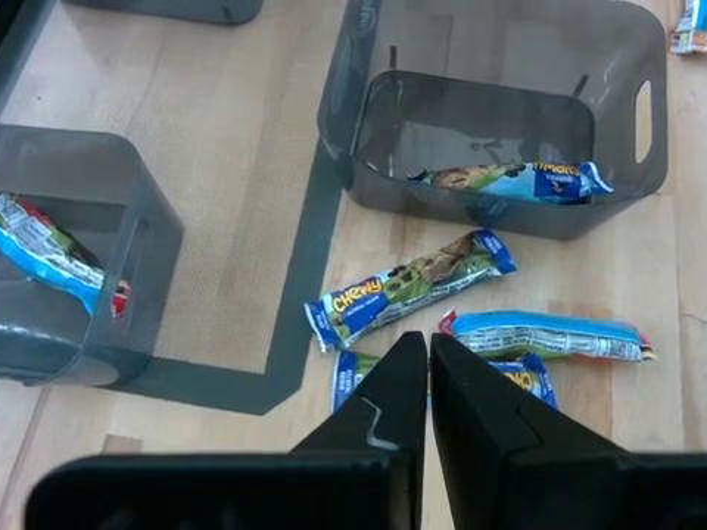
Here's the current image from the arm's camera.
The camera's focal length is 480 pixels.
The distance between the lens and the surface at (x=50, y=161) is 31.0 centimeters.
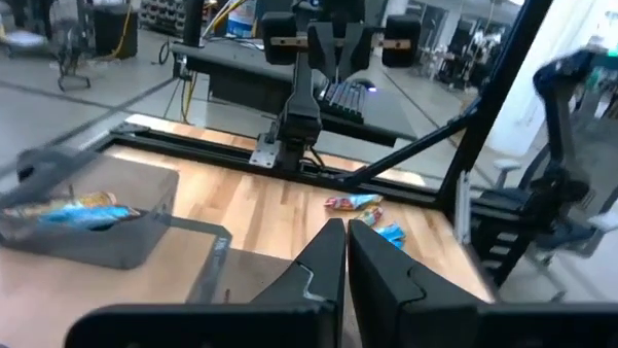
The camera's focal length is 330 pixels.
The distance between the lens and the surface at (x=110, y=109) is 284.3 centimeters.
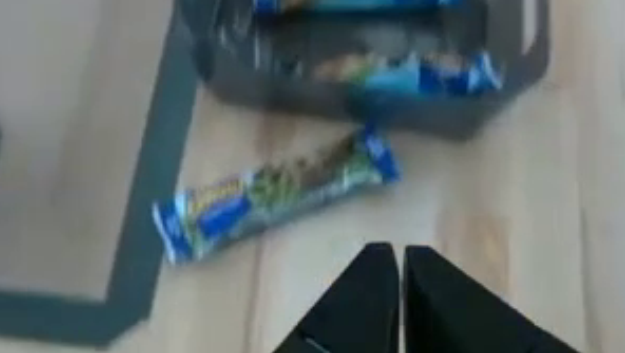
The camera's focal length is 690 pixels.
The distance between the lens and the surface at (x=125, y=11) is 42.8 centimeters.
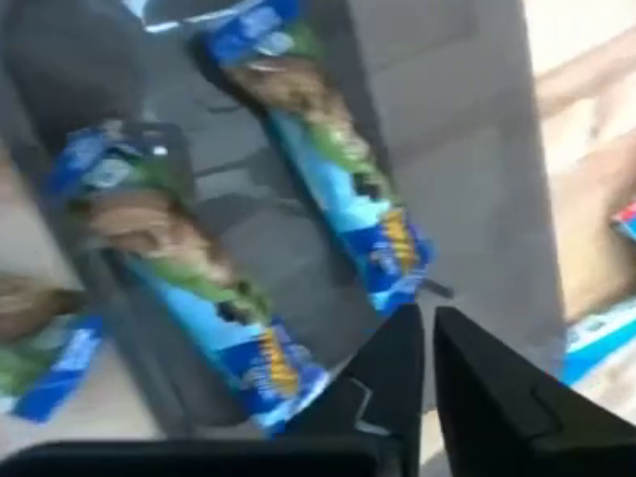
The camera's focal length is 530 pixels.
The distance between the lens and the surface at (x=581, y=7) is 26.5 centimeters.
